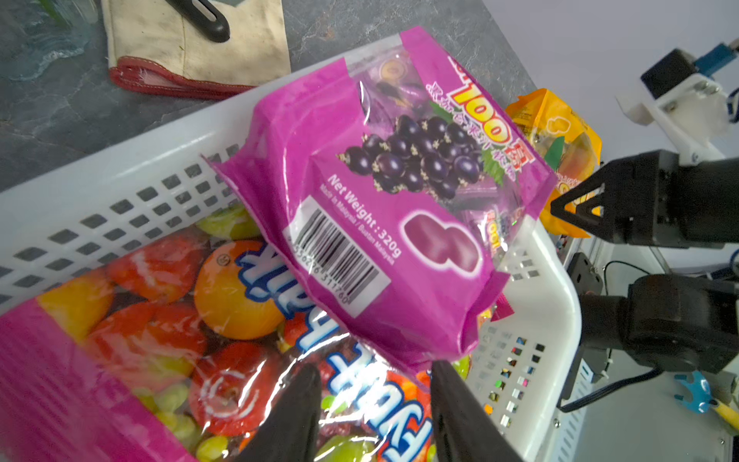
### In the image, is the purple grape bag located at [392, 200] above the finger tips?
Yes.

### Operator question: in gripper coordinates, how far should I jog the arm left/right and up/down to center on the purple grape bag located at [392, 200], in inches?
Aligning the claw with the purple grape bag located at [392, 200] in the gripper's own frame takes 0.3 inches to the right and 1.9 inches up.

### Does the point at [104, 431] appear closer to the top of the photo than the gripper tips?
No.

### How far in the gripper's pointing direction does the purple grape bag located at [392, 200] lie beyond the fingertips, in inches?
To be level with the purple grape bag located at [392, 200], the gripper must still advance 1.7 inches.

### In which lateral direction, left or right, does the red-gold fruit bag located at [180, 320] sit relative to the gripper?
In the photo, the red-gold fruit bag located at [180, 320] is found to the left of the gripper.

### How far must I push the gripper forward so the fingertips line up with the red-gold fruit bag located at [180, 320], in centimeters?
For the fingertips to be even with the red-gold fruit bag located at [180, 320], the arm must advance 2.7 centimeters.

